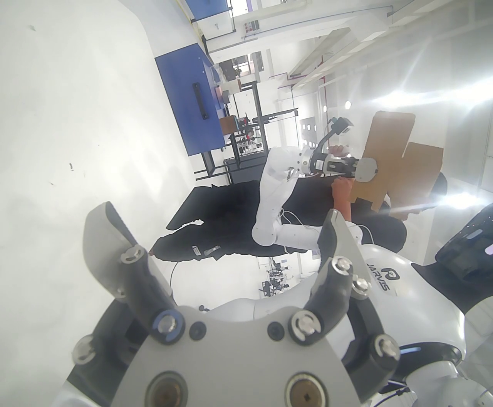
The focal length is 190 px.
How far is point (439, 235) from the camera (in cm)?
399.6
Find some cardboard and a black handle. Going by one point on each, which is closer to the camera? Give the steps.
Cardboard: pixel (408, 178), depth ~ 39.7 cm
Black handle: pixel (195, 85), depth ~ 73.3 cm
Compare the depths: 39.7 < 73.3
Closer: cardboard
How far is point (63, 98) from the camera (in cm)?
26.5
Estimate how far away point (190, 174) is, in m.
0.747
